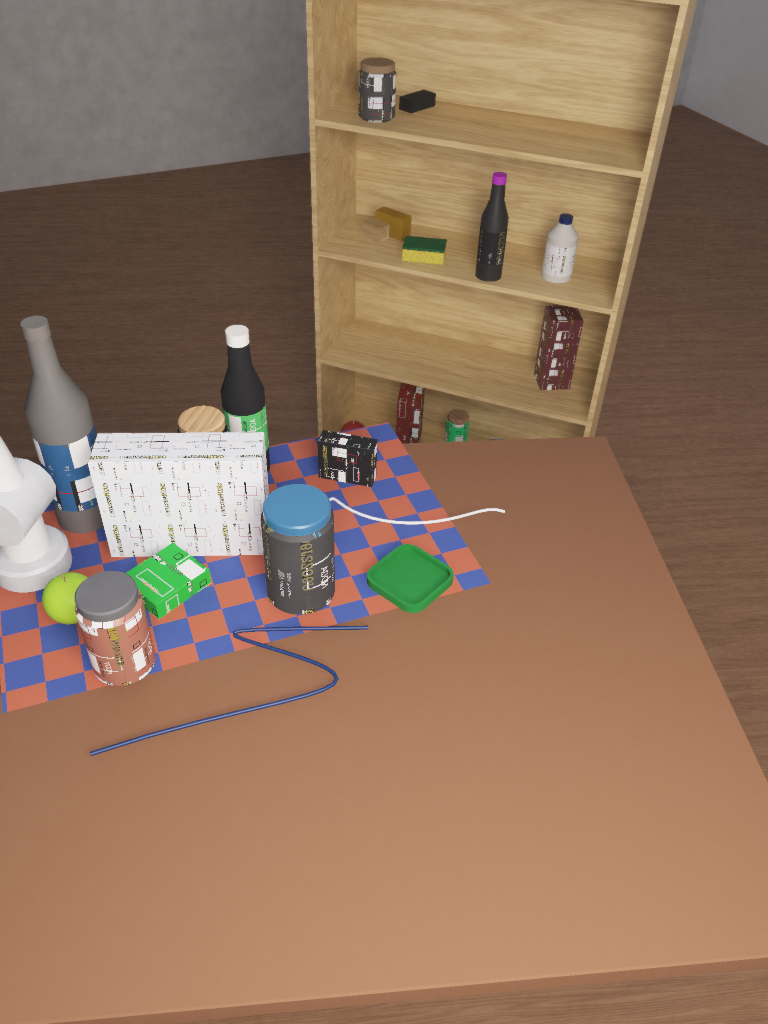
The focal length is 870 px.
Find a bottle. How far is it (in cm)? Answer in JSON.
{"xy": [61, 431], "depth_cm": 107.1}
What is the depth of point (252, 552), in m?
1.158
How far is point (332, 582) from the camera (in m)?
1.082
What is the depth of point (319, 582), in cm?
105.2
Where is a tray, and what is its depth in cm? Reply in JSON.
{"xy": [410, 578], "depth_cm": 113.3}
